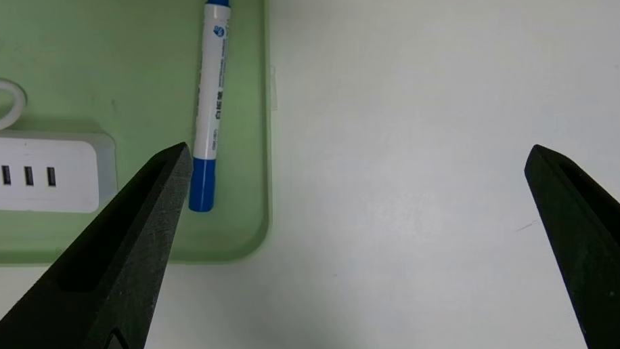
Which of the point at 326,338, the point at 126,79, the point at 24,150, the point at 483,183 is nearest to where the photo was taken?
the point at 24,150

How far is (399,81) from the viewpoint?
309mm

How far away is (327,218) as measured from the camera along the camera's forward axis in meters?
0.331

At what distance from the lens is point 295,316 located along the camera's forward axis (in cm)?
35.0

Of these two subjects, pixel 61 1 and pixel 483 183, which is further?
pixel 483 183

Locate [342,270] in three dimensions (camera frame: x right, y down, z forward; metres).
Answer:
(0.025, 0.075, 0.342)

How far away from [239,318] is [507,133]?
25.0cm

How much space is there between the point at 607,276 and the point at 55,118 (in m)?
0.327

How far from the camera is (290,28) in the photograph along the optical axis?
299 millimetres

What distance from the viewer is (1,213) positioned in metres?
0.320

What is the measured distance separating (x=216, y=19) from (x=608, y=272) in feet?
0.840

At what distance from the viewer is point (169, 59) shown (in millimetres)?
299

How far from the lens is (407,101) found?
12.32 inches

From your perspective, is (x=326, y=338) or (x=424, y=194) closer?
(x=424, y=194)

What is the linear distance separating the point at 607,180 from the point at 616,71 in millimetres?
82

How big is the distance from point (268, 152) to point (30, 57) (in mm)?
169

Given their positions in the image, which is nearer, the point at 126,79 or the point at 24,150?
the point at 24,150

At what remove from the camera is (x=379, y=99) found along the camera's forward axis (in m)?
0.312

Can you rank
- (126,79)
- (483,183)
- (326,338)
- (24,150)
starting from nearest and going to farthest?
(24,150) < (126,79) < (483,183) < (326,338)

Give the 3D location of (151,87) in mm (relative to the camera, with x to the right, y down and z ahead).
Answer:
(-108, -60, 302)

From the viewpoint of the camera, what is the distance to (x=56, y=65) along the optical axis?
0.973ft

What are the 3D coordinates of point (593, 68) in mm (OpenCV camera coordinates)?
(205, -76, 312)

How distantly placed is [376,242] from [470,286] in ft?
0.286
